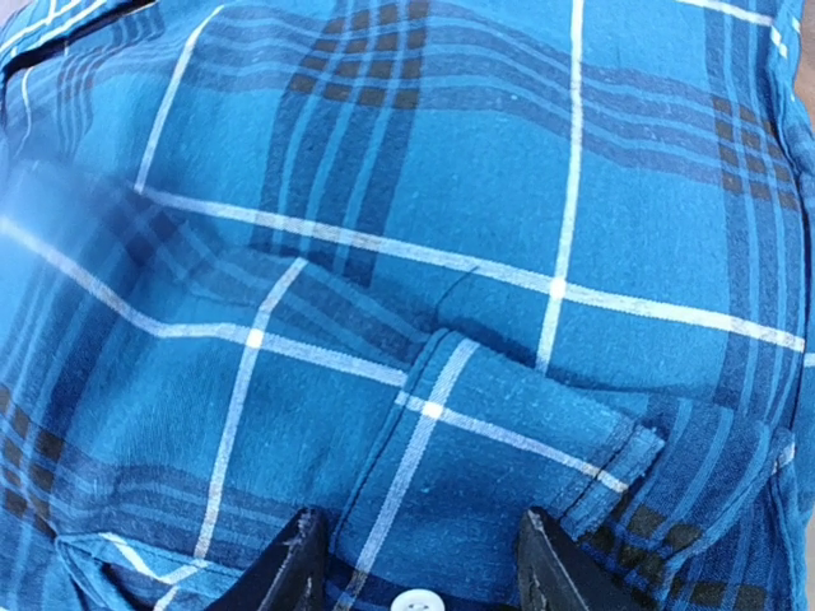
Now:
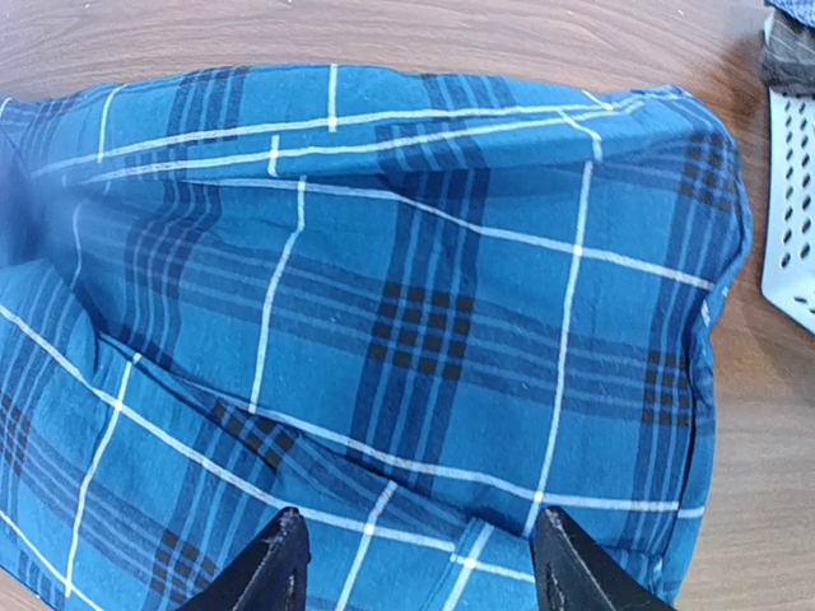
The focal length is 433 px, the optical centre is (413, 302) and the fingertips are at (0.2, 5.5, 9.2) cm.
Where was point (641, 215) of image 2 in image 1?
out of view
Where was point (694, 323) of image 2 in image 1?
[769, 62]
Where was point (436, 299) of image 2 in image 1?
[384, 17]
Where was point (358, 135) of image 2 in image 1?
out of view
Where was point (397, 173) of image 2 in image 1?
out of view
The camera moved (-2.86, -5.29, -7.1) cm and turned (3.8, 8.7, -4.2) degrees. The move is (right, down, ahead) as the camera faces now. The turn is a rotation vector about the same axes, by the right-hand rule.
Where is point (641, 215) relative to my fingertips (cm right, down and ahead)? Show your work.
Same point in image 1: out of view, so can't triangulate
Estimated depth ≈ 17.6 cm
Right of the camera ≈ 10.4 cm
Down from the camera ≈ -4.0 cm
From the fingertips = (right, down, depth) − fingertips = (10.4, -4.0, 17.6) − (0.2, 5.5, 9.2) = (10.2, -9.5, 8.4) cm
Is that point where the fingertips would close? no
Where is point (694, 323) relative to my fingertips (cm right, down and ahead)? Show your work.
Same point in image 1: (769, 62)
Lens distortion: too large to triangulate
Estimated depth ≈ 16.9 cm
Right of the camera ≈ 12.8 cm
Down from the camera ≈ 1.0 cm
From the fingertips = (right, down, depth) − fingertips = (12.8, 1.0, 16.9) − (0.2, 5.5, 9.2) = (12.6, -4.5, 7.7) cm
Is that point where the fingertips would close? no
